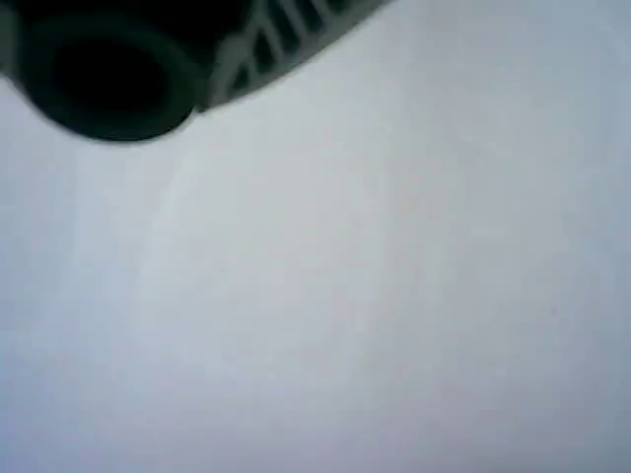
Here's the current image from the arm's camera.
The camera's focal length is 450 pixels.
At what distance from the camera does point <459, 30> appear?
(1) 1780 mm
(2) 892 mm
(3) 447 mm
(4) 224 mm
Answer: 4
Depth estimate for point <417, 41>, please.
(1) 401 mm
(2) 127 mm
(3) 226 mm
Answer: 3
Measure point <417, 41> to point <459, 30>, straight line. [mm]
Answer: 21 mm
